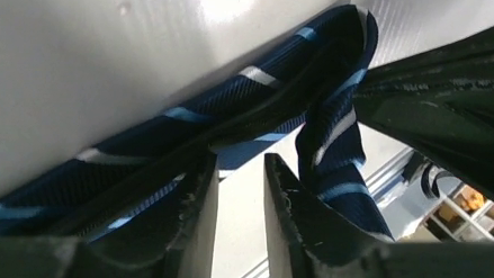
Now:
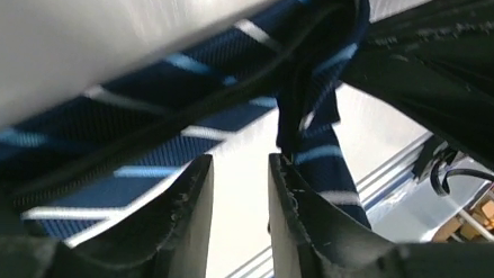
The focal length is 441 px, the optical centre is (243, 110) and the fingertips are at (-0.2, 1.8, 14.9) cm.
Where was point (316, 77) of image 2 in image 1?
[324, 109]
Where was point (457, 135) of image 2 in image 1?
[480, 179]
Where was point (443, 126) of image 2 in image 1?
[465, 169]
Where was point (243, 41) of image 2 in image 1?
[249, 86]
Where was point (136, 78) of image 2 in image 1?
[132, 136]
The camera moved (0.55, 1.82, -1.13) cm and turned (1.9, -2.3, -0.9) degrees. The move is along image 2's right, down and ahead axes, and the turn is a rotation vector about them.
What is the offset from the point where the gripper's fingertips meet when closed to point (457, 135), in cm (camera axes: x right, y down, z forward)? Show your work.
Match in image 1: (480, 179)
Lens distortion: small
Without the rotation = (480, 179) rotated by (-1.9, 2.3, 0.9) degrees = (504, 200)
Disparity in y = 200 - 135 = 65 px
Pixels from centre = 200 - 110 = 90 px
Depth = (focal length · move down - pixels from centre · move ahead) / disparity = (441 · 1.82 - 90 · (-1.13)) / 65 = (802.62 - (-101.7)) / 65 = 904.32 / 65 = 13.9 cm
Right of the camera = (x - centre x) · depth / focal length = (457 - 243) · 13.9 / 441 = 6.7 cm
Down from the camera = (y - centre y) · depth / focal length = (135 - 110) · 13.9 / 441 = 0.8 cm
From the fingertips = (right, down, depth) - fingertips = (6.7, 0.8, 13.9) - (-0.2, 1.8, 14.9) = (6.9, -1.0, -1.0) cm
If I closed now, would that point be between the fingertips? no
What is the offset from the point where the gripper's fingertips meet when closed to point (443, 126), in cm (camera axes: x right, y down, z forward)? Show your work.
Match in image 1: (465, 169)
Lens distortion: small
Without the rotation = (465, 169) rotated by (-1.9, 2.3, 0.9) degrees = (488, 189)
Disparity in y = 189 - 126 = 63 px
Pixels from centre = 189 - 110 = 79 px
Depth = (focal length · move down - pixels from centre · move ahead) / disparity = (441 · 1.82 - 79 · (-1.13)) / 63 = (802.62 - (-89.27)) / 63 = 891.89 / 63 = 14.2 cm
Right of the camera = (x - centre x) · depth / focal length = (443 - 243) · 14.2 / 441 = 6.4 cm
Down from the camera = (y - centre y) · depth / focal length = (126 - 110) · 14.2 / 441 = 0.5 cm
From the fingertips = (right, down, depth) - fingertips = (6.4, 0.5, 14.2) - (-0.2, 1.8, 14.9) = (6.6, -1.3, -0.7) cm
If I closed now, would that point be between the fingertips? no
